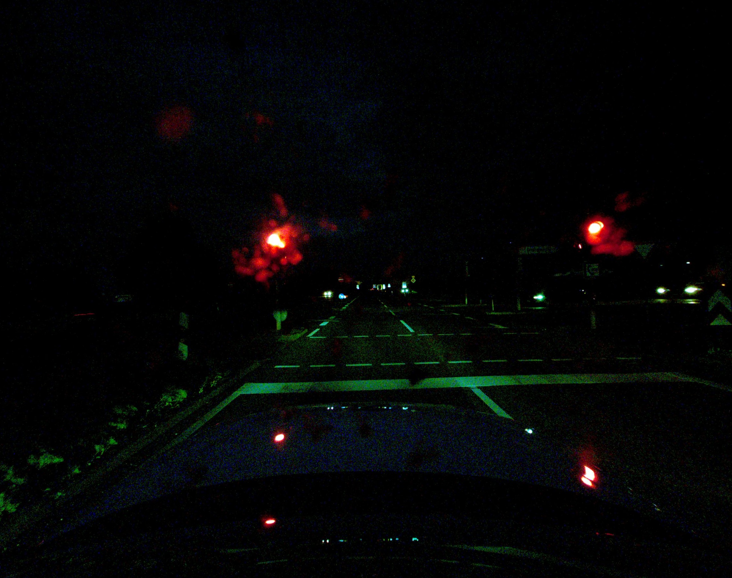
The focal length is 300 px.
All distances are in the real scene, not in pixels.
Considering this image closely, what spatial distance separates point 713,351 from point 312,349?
830cm

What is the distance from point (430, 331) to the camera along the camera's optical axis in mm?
10686

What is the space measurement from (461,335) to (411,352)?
3.12 meters

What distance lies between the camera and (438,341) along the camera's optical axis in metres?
8.56

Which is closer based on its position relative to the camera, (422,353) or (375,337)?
(422,353)

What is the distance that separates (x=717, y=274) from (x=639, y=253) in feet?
71.3

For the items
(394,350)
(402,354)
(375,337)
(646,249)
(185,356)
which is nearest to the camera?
(185,356)

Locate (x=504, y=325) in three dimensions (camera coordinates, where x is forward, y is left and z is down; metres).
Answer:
(12.20, -5.51, 1.44)

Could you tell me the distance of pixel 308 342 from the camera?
8800mm

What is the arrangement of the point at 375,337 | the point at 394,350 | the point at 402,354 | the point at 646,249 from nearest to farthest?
the point at 402,354 → the point at 394,350 → the point at 375,337 → the point at 646,249

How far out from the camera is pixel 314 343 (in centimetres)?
865

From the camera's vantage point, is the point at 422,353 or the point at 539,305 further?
the point at 539,305

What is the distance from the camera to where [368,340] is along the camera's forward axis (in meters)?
8.93

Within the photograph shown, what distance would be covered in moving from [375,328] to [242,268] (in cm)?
2837

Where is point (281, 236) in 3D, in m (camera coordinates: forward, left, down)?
(10.73, 3.02, -1.84)

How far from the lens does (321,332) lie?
1091 centimetres

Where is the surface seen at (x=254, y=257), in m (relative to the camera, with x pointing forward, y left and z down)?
(35.38, 13.11, -3.63)

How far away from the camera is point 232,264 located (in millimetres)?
35072

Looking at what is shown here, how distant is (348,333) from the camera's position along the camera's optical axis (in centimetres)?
1053

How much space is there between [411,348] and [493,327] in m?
5.39

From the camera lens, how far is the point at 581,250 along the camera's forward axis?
1022 cm

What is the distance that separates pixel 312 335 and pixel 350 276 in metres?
25.6
